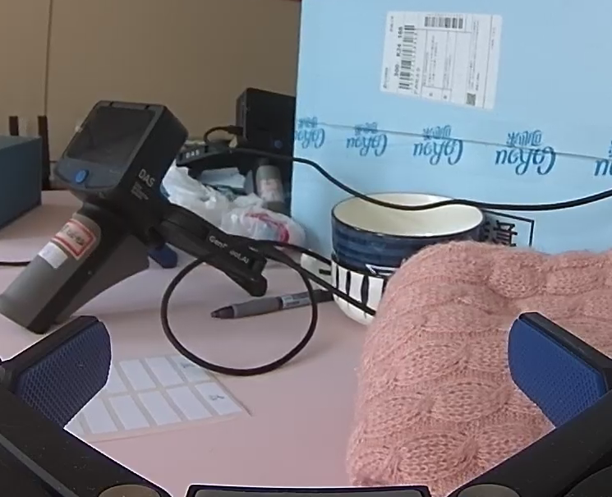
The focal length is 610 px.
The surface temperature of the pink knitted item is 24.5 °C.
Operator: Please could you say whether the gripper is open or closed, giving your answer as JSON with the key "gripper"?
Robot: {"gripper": "open"}
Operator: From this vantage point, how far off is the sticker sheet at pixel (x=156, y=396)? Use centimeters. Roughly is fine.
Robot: The sticker sheet at pixel (x=156, y=396) appears at a camera distance of 33 cm.
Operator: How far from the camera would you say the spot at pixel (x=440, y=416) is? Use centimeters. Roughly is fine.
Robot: The image puts the spot at pixel (x=440, y=416) at a depth of 23 cm.
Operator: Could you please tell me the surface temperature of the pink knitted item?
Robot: The surface temperature of the pink knitted item is 24.5 °C.
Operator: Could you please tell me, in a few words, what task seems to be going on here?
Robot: Possibly reaching for the pink knitted item
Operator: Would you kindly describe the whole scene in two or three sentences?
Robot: A pink tabletop holds a pink cable-knit item, stacked bowls, a grey pen, a sheet of white labels and a dark handheld device with a screen and a cable. A large light blue box with upside-down printing stands behind them. Crumpled plastic bags and some dark equipment are in the background, and two blue-padded gripper fingers show at the lower edges.
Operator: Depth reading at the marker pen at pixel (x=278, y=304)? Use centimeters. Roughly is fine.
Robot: The scene depth at the marker pen at pixel (x=278, y=304) is 48 cm.
